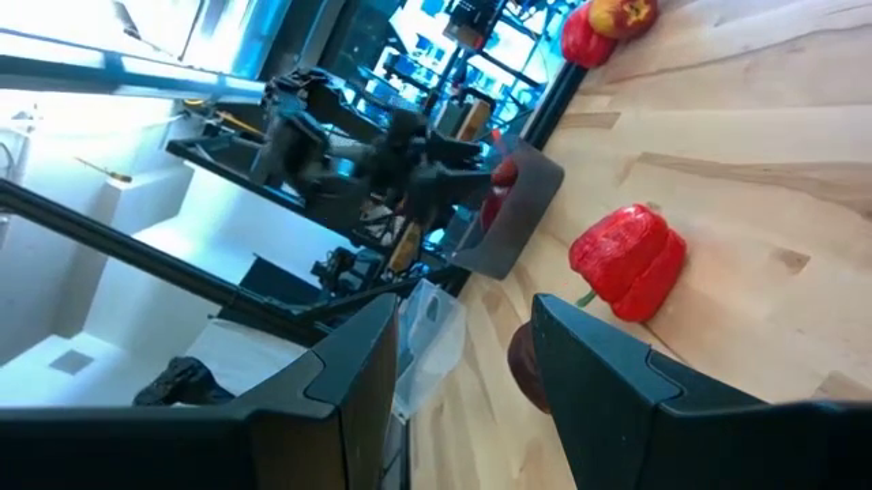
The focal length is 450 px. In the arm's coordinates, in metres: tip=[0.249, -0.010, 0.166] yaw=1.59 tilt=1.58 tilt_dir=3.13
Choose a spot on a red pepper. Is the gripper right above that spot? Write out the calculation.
Red pepper: pixel (628, 252)
Where the gripper would land: below the image
Gap right in the image ≈ 0.016 m
Gap up in the image ≈ 0.192 m
Image right, in the arm's axes = (cos(yaw), sin(yaw)) = (cos(1.59), sin(1.59)) = (-0.019, 1.000)
Image up, in the arm's axes = (-sin(yaw), cos(yaw)) = (-1.000, -0.019)
Move = gap right * image right + gap up * image up = 0.016 * (-0.019, 1.000) + 0.192 * (-1.000, -0.019) = (-0.192, 0.012) m
Target = tip + move = (0.249, -0.010) + (-0.192, 0.012) = (0.057, 0.002) m
Distance to move = sqrt((-0.192)^2 + 0.012^2) = 0.192 m
Lined up (within 0.02 m)? 0.192 >= 0.02, so no
